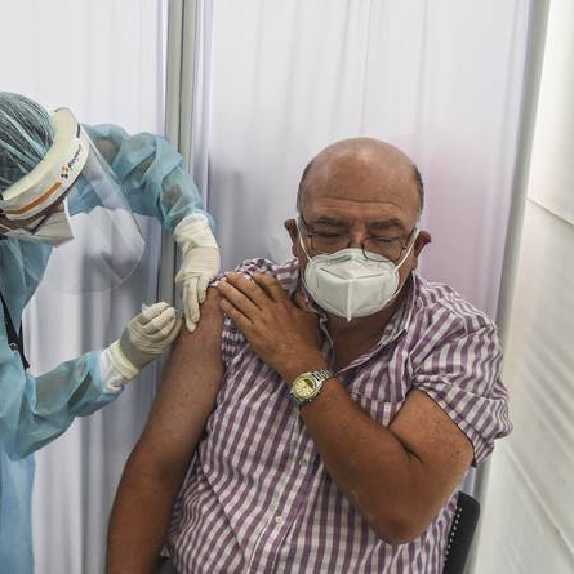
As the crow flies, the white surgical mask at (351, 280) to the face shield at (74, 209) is 0.49 metres.
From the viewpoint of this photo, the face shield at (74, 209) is 1.94 metres away.
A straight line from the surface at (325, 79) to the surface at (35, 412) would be 0.72 metres long.
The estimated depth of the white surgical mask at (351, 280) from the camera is 1.71 metres.
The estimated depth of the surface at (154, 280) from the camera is 2.12 metres.
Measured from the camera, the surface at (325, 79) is 1.99 metres away.
